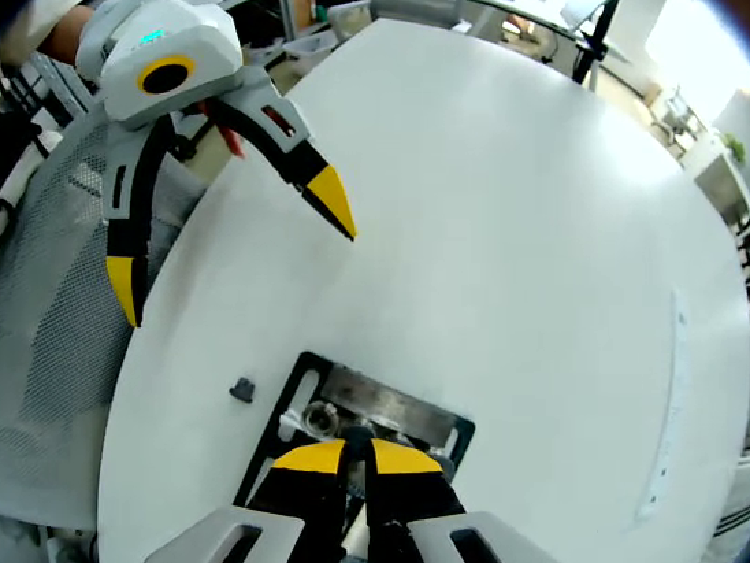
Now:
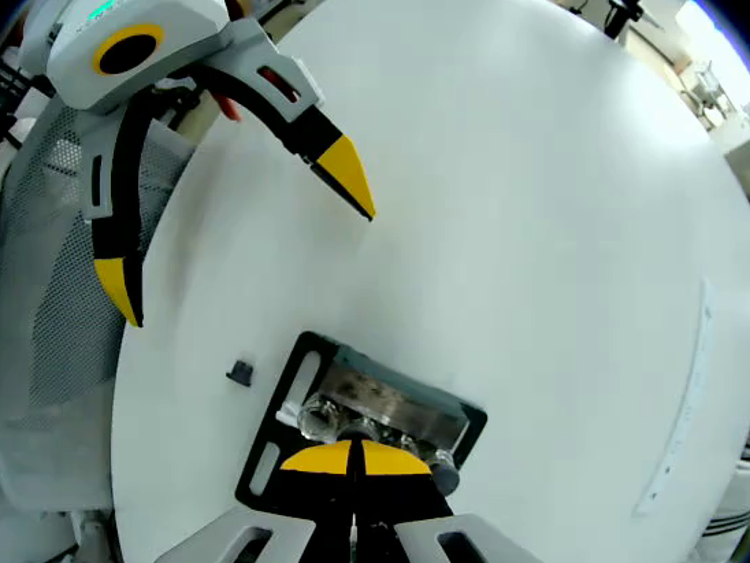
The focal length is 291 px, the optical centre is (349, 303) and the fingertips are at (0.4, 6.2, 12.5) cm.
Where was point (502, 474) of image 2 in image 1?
[497, 483]
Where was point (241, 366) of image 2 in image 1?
[244, 382]
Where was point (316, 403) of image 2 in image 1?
[319, 402]
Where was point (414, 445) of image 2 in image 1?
[411, 444]
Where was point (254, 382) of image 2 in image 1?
[255, 398]
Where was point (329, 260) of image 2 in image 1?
[324, 287]
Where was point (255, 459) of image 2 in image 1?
[253, 474]
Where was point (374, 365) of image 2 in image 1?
[368, 377]
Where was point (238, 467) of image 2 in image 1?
[236, 482]
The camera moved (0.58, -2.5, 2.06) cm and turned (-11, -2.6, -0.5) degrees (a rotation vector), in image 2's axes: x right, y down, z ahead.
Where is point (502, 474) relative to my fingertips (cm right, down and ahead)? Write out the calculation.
Same point in image 1: (497, 483)
Lens distortion: noticeable, but triangulation still works here
Corrected for the turn = (497, 483) rotated by (11, 2.6, 0.5) degrees = (498, 417)
Disparity in y = 417 - 474 = -57 px
Pixels from centre = 417 - 303 = 114 px
Depth = (focal length × move down - pixels from centre × move ahead) / disparity = (291 × (-2.5) - 114 × 2.06) / (-57) = (-727.5 - 234.84) / (-57) = -962.34 / (-57) = 16.9 cm
Right of the camera ≈ 11.5 cm
Down from the camera ≈ 12.8 cm
Offset = (right, down, depth) - fingertips = (11.5, 12.8, 16.9) - (0.4, 6.2, 12.5) = (11.1, 6.6, 4.4) cm
Between the fingers? no
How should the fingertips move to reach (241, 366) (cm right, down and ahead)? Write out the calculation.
Same point in image 1: (244, 382)
Lens distortion: small
Corrected for the turn = (244, 382) rotated by (11, 2.6, 0.5) degrees = (261, 323)
Disparity in y = 323 - 366 = -43 px
Pixels from centre = 323 - 303 = 20 px
Depth = (focal length × move down - pixels from centre × move ahead) / disparity = (291 × (-2.5) - 20 × 2.06) / (-43) = (-727.5 - 41.2) / (-43) = -768.7 / (-43) = 17.9 cm
Right of the camera ≈ -7.1 cm
Down from the camera ≈ 4.1 cm
Offset = (right, down, depth) - fingertips = (-7.1, 4.1, 17.9) - (0.4, 6.2, 12.5) = (-7.5, -2.1, 5.4) cm
Between the fingers? no
